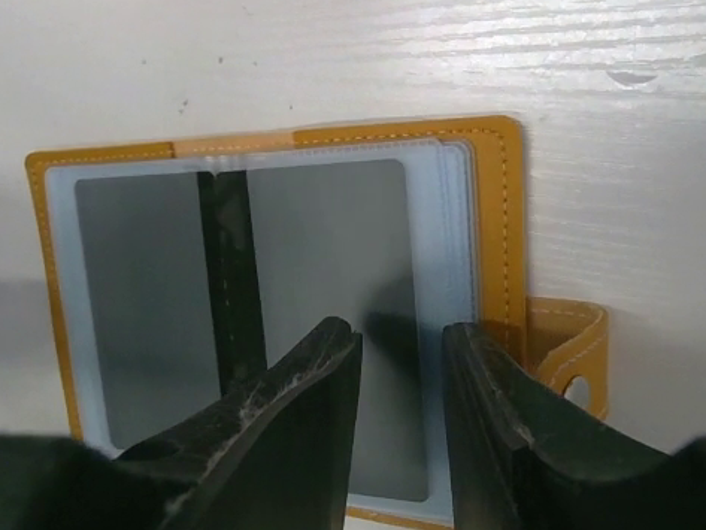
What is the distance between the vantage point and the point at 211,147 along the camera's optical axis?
18.5 cm

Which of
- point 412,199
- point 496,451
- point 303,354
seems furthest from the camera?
point 412,199

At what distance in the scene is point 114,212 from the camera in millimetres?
202

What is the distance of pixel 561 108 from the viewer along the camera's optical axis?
5.44 inches

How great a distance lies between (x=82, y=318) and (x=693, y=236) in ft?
0.602

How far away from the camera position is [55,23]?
210 mm

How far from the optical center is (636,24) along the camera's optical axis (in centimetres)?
12.8

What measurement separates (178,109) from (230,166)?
0.029 m

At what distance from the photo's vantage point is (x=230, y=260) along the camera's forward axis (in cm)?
18.1

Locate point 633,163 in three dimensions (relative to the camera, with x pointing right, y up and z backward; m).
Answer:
(0.060, 0.022, -0.133)

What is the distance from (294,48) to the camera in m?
0.169

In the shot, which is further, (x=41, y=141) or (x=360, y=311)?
(x=41, y=141)

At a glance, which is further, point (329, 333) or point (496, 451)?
point (329, 333)

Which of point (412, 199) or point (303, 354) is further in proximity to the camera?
point (412, 199)

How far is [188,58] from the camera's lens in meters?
0.187

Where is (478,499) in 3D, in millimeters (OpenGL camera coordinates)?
(18, -33, -90)

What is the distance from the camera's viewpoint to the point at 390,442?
6.60 inches

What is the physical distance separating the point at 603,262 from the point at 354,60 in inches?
3.08

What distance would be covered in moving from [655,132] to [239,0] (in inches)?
4.44

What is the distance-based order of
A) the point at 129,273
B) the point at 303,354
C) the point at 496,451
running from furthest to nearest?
the point at 129,273 → the point at 303,354 → the point at 496,451

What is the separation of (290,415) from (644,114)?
0.096m

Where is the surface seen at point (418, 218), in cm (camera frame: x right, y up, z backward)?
(1.6, 1.1, -15.1)

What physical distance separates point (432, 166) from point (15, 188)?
160 millimetres
